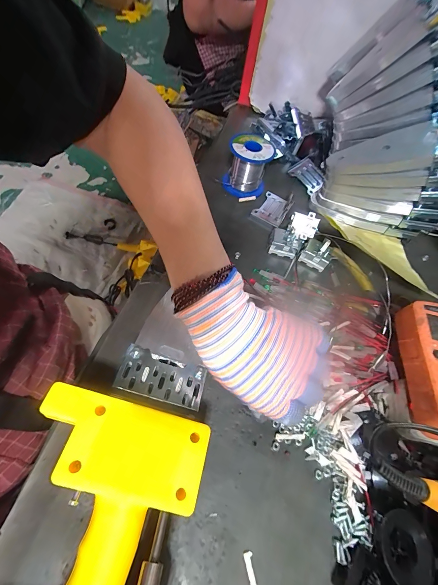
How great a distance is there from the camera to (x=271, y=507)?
0.23 meters

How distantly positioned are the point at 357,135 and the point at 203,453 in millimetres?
451

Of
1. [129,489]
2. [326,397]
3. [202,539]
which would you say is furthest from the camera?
[326,397]

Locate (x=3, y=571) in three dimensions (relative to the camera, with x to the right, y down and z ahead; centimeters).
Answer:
(-15.5, 20.0, 19.3)

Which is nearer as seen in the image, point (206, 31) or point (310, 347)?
point (310, 347)

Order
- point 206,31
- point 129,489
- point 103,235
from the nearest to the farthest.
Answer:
1. point 129,489
2. point 206,31
3. point 103,235

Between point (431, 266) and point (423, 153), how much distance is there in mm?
181

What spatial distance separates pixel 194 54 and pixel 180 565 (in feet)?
3.84

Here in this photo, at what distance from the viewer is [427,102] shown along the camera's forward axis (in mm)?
332

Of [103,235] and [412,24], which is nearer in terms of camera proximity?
[412,24]

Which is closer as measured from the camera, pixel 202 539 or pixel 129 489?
pixel 129 489

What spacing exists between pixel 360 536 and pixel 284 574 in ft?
0.23

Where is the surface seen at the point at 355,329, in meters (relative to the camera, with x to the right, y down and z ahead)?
(0.152, 0.041, 0.298)

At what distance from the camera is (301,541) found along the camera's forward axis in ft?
0.73

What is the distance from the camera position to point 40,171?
1.47 meters

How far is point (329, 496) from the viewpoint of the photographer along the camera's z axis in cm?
24.1

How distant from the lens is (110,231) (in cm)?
127.8

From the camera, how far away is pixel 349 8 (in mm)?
427

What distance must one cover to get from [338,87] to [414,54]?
0.302ft

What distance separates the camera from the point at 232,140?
377mm

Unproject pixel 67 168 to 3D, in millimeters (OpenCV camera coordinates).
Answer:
(-830, -680, 1470)

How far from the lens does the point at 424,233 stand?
0.41 metres

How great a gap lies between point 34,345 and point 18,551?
179 millimetres
